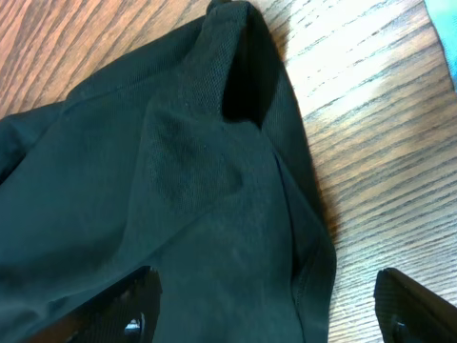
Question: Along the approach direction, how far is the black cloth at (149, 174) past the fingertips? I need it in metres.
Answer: 0.080m.

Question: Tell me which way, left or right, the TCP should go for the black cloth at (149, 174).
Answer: Left.

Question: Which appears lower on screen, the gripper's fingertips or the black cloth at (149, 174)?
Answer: The gripper's fingertips.

